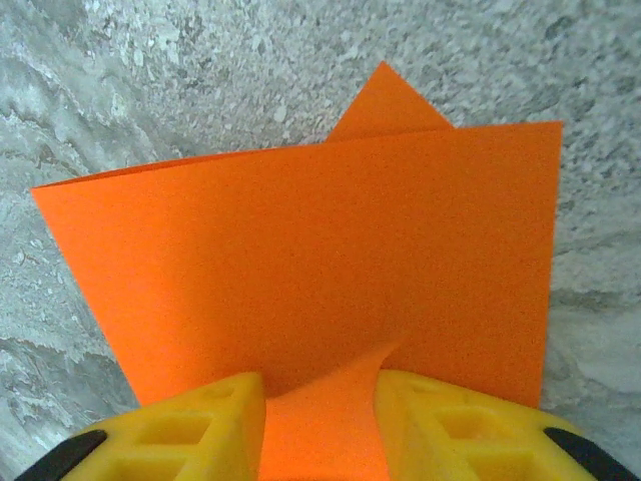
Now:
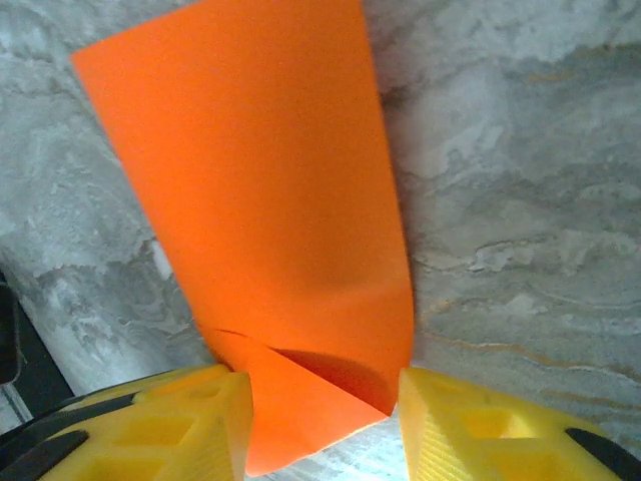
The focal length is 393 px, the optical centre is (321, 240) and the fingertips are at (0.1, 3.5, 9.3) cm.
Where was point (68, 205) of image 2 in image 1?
[36, 281]
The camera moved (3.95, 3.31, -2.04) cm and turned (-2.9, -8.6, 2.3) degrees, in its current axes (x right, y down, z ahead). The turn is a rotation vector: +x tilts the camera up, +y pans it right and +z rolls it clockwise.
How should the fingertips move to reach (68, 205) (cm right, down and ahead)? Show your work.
In image 1: (36, 281)
Lens distortion: small
Without the rotation = (36, 281) rotated by (2.9, 8.6, -2.3) degrees = (120, 267)
Shift in y = 267 - 205 = 62 px
Pixels from centre = 267 - 240 = 27 px
Depth = (focal length * move down - pixels from centre * move ahead) / shift = (393 * 3.31 - 27 * (-2.04)) / 62 = (1300.83 - (-55.08)) / 62 = 1355.91 / 62 = 21.9 cm
Right of the camera ~ -14.3 cm
Down from the camera ~ -2.0 cm
From the fingertips = (right, down, depth) - fingertips = (-14.3, -2.0, 21.9) - (0.1, 3.5, 9.3) = (-14.4, -5.5, 12.6) cm
Between the fingers? no
